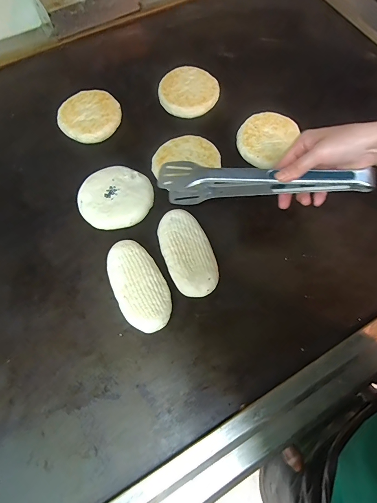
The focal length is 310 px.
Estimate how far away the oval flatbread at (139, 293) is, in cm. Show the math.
Edges: (116, 242), (160, 330)
True size ≈ 14.0 cm
Apparent size = √((160 - 116)² + (330 - 242)²) = 98 px
Depth = focal length · true size / apparent size = 310 · 14.0 / 98 = 44.3 cm
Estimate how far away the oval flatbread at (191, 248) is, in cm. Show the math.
Edges: (171, 210), (205, 297)
True size ≈ 13.8 cm
Apparent size = √((205 - 171)² + (297 - 210)²) = 93 px
Depth = focal length · true size / apparent size = 310 · 13.8 / 93 = 46.0 cm
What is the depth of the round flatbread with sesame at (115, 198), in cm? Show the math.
Edges: (77, 197), (154, 197)
True size ≈ 12.4 cm
Apparent size = 154 - 77 = 77 px
Depth = focal length · true size / apparent size = 310 · 12.4 / 77 = 49.9 cm
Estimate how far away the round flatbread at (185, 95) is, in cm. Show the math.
Edges: (157, 92), (220, 92)
True size ≈ 11.9 cm
Apparent size = 220 - 157 = 63 px
Depth = focal length · true size / apparent size = 310 · 11.9 / 63 = 58.6 cm
